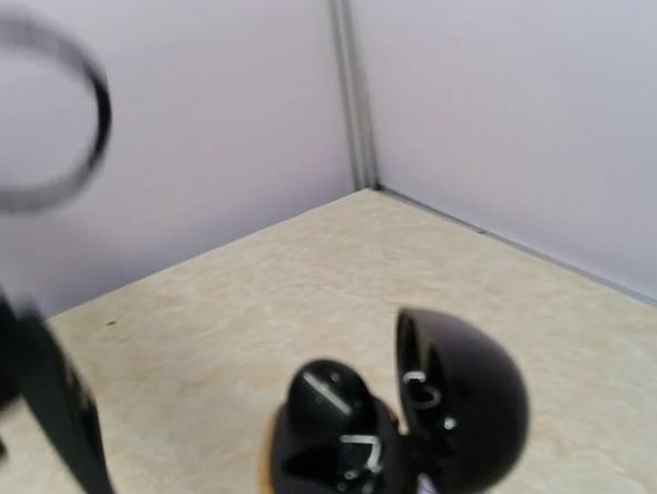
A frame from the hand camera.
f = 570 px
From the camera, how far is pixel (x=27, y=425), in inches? 21.8
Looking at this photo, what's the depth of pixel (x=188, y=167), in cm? 85.4
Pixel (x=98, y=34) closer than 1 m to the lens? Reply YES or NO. YES
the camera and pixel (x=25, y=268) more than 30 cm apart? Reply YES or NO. YES
